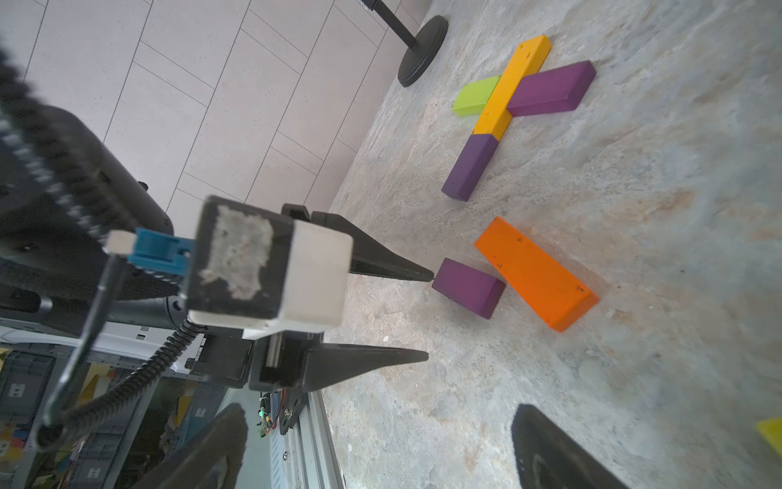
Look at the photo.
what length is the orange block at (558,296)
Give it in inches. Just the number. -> 3.5
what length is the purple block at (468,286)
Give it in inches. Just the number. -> 2.3
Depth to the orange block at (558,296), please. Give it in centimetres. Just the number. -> 16.3
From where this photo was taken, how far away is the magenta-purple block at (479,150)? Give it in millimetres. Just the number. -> 270
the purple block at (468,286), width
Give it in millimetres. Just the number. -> 29
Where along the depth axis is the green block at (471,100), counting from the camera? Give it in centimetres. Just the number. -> 31.2
